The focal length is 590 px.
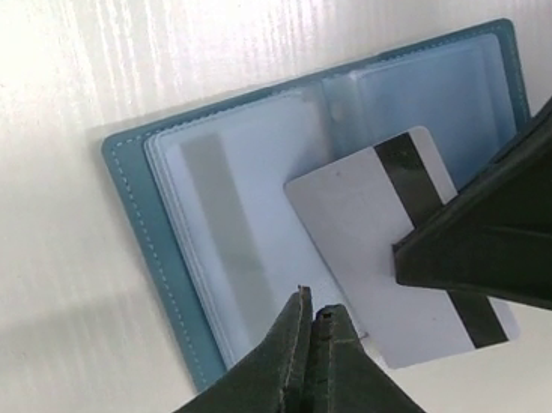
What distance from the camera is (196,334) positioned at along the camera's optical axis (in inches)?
8.34

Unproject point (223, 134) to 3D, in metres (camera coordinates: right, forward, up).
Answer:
(-0.017, 0.203, 0.024)

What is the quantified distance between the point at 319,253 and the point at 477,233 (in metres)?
0.064

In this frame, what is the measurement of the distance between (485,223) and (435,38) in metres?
0.085

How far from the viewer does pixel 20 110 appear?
7.38 inches

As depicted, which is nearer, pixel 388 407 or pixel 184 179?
pixel 388 407

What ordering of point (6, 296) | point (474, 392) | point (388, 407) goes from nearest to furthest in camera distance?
point (388, 407)
point (6, 296)
point (474, 392)

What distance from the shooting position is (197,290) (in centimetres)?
20.9

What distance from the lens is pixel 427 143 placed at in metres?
0.185

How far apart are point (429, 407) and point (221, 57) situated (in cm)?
17.0

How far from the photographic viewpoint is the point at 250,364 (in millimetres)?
101

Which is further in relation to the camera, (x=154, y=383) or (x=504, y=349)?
(x=504, y=349)

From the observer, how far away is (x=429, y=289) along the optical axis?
0.662 ft

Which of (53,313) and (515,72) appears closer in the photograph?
(53,313)

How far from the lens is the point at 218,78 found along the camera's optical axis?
20.3cm

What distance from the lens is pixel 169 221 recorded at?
203 mm

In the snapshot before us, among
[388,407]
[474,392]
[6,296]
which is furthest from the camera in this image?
[474,392]

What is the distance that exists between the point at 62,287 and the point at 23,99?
0.059 metres

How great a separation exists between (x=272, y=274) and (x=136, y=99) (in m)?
0.076

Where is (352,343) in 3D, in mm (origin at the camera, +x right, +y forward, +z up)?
(14, 109, -26)

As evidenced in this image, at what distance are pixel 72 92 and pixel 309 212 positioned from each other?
0.085m

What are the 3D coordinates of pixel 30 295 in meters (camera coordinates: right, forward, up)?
(-0.077, 0.195, -0.028)

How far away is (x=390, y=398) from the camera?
0.269 feet
